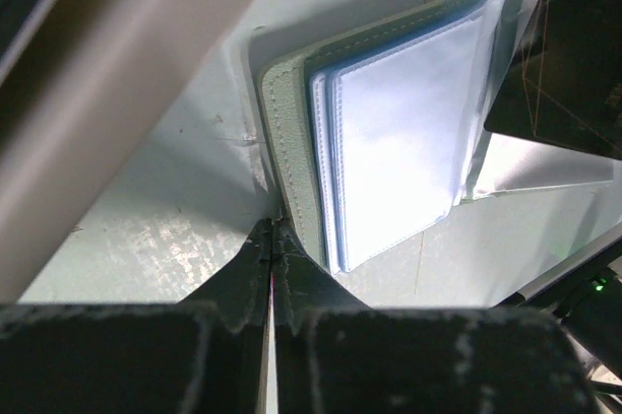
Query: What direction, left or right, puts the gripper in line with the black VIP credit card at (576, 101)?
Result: right
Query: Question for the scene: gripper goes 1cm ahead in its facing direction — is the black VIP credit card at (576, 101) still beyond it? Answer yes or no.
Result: yes
